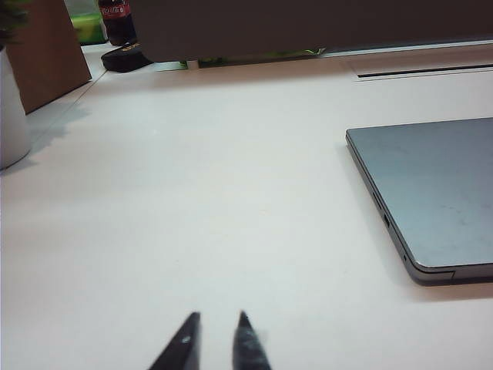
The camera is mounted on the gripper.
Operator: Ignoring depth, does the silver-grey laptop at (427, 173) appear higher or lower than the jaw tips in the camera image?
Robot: higher
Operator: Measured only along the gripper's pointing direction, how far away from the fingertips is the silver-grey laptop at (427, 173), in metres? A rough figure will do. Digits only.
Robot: 0.25
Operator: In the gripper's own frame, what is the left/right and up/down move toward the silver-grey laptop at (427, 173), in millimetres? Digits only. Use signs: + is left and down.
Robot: [-182, 80]
